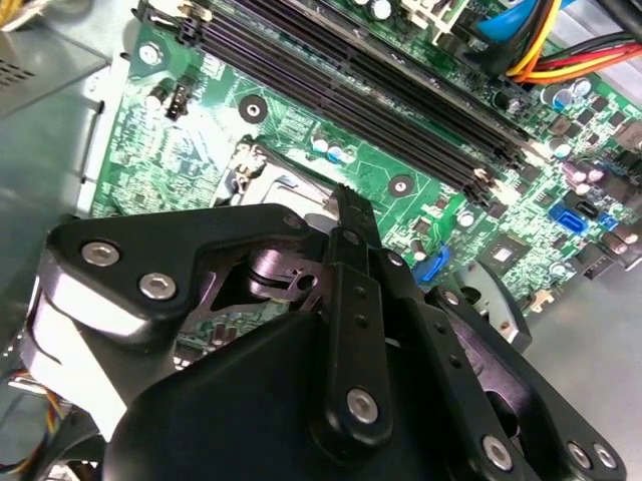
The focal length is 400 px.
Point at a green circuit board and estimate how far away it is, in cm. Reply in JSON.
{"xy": [166, 164], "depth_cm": 17.8}
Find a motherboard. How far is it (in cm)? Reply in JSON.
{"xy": [268, 100], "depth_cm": 16.4}
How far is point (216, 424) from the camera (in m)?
0.058
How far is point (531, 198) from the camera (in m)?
0.193
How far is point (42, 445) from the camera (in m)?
0.174
